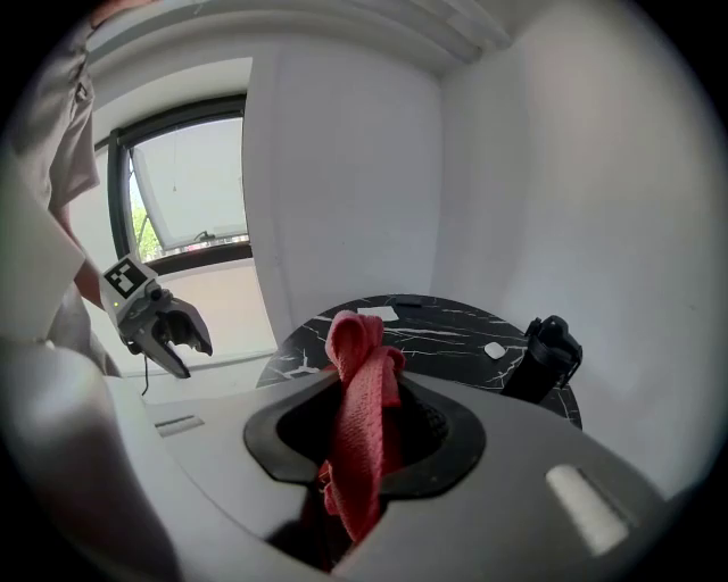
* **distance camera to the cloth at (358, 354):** 10 cm.
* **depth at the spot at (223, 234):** 101 cm.
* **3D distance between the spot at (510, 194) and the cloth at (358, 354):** 88 cm.
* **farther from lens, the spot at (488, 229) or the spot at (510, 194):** The spot at (488, 229).
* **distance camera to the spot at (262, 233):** 64 cm.
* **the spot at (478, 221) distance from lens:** 73 cm.
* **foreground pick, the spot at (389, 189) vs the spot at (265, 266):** The spot at (265, 266).
